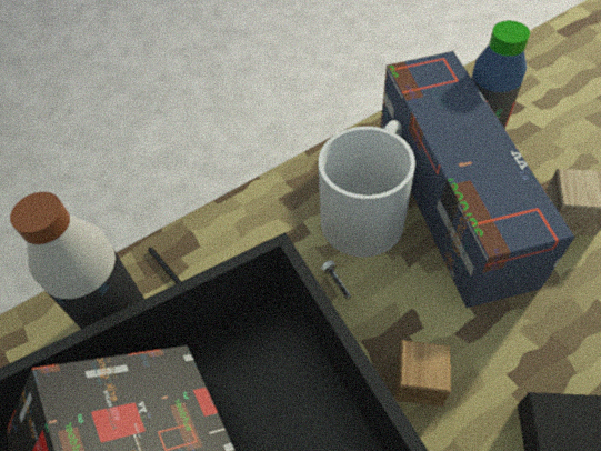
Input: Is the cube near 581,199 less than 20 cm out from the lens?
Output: no
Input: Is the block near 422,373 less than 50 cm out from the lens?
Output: yes
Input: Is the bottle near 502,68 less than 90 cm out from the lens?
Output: yes
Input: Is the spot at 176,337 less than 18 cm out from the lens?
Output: no
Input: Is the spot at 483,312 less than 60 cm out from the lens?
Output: yes
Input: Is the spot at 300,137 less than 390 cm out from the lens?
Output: yes
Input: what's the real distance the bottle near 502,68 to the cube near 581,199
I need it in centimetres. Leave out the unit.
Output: 12.7
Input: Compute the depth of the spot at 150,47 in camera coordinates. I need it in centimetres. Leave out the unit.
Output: 207.3
